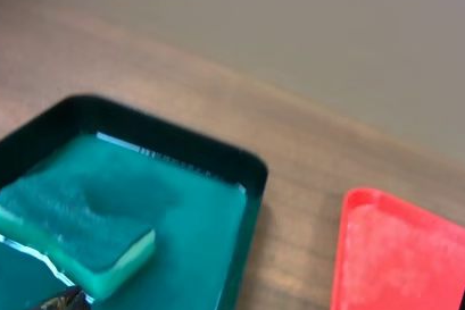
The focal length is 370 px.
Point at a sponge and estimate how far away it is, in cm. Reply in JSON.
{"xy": [94, 241], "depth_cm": 22.6}
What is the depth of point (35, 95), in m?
0.369
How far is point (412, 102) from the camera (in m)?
0.576
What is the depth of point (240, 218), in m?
0.325
